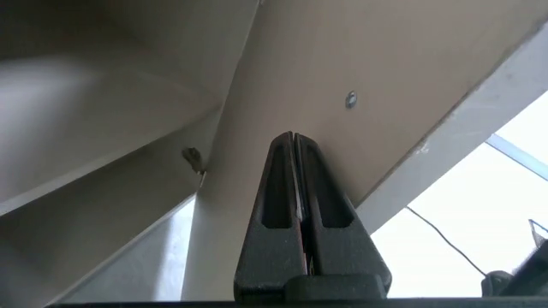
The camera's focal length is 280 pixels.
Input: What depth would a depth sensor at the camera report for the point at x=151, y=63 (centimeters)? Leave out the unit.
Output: 50.6
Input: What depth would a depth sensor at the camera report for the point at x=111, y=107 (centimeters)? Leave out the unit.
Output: 39.3
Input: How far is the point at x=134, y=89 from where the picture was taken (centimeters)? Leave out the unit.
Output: 43.9
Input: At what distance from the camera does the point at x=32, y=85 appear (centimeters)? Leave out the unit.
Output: 36.9
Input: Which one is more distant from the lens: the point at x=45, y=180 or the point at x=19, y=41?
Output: point at x=19, y=41
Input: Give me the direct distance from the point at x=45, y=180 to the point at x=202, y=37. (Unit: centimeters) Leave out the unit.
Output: 30.9
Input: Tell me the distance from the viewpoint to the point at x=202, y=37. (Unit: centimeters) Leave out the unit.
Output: 46.1
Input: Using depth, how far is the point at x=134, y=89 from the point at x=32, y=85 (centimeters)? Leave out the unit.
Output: 12.6
